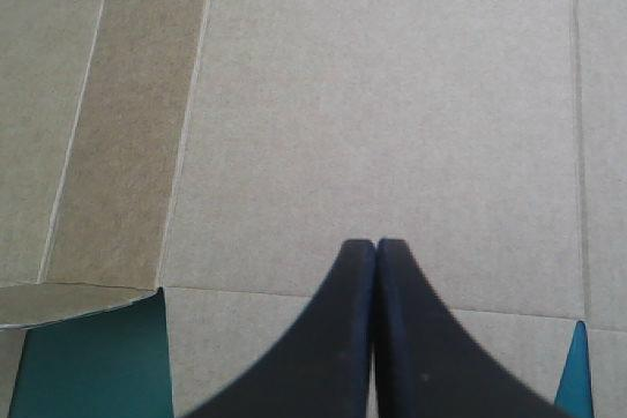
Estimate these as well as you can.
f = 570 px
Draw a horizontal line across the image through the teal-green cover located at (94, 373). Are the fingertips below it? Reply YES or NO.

NO.

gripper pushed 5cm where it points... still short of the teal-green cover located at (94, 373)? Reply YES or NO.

YES.

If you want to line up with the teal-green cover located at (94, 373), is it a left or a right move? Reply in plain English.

Compared with the jaws, the teal-green cover located at (94, 373) is off to the left.

